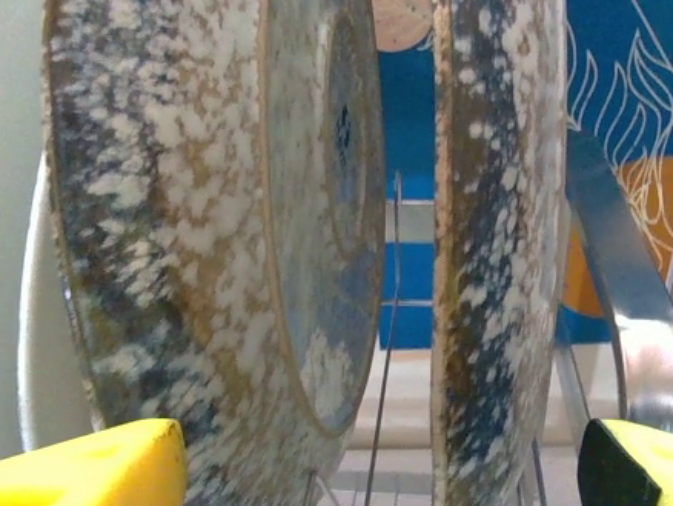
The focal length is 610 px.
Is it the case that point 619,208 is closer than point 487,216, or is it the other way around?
point 487,216

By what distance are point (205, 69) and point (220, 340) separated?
0.046m

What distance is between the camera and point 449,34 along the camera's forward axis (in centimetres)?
8.2

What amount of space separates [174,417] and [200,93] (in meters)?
0.055

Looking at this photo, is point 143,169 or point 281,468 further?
point 281,468

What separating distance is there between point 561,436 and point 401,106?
0.377 meters

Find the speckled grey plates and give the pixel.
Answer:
(195,249)

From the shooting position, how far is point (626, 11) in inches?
14.93

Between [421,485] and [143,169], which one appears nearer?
[143,169]

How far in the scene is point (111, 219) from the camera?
0.305ft

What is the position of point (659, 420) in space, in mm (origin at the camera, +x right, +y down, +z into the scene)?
(94, 49, 170)

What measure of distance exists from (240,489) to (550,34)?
0.350ft

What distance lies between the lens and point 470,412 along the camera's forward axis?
9.8 cm

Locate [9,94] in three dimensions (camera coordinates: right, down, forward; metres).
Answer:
(-0.063, -0.031, 0.119)

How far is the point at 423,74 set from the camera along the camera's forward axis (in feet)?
1.374

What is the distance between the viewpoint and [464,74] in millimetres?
82

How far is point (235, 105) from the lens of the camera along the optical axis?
0.335ft

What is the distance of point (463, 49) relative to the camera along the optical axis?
0.270ft
